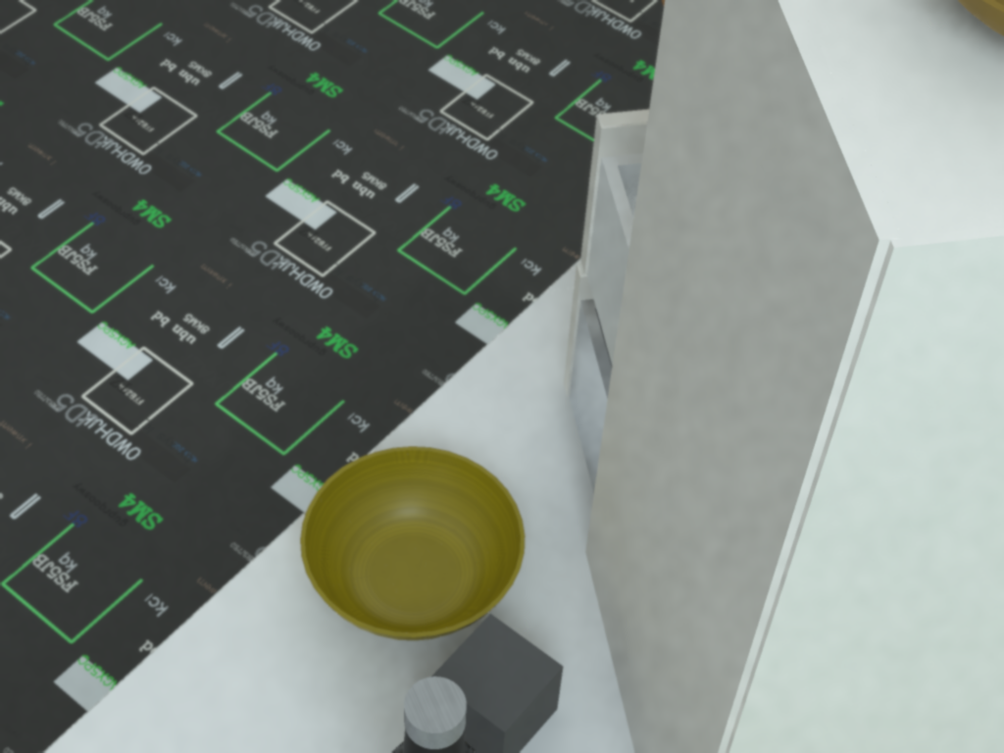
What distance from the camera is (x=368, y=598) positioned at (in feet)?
3.646

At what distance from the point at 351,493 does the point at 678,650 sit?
308 mm

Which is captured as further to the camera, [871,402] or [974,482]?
[974,482]

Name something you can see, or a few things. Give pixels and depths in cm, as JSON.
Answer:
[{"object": "block", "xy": [503, 686], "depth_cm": 101.8}]

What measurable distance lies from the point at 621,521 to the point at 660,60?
320mm

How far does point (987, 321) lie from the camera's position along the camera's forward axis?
0.587m

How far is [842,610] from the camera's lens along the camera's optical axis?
739 mm

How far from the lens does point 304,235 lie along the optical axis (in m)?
2.129

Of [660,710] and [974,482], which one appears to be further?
[660,710]

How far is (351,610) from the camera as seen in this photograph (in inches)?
42.93

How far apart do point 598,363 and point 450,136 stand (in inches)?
47.07

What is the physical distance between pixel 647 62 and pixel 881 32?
176.9cm

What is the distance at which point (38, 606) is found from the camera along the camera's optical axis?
1.793 metres

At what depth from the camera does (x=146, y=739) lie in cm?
105.0

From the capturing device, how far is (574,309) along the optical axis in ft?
3.762

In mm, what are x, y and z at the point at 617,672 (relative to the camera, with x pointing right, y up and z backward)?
(73, -188, -1083)

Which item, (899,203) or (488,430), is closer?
(899,203)

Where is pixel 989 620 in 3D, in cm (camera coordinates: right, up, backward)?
(22.1, -11.0, -77.2)
